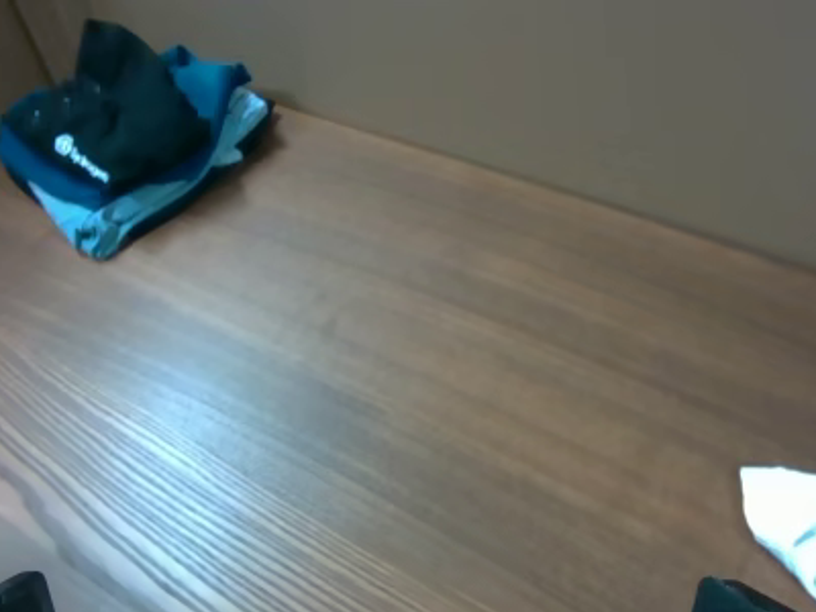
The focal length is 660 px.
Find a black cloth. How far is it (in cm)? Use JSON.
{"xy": [115, 125], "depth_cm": 77.9}
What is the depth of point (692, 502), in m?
0.568
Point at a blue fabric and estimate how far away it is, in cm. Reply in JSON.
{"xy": [211, 80], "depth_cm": 83.4}
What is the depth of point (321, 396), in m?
0.656
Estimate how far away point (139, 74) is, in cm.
79.4
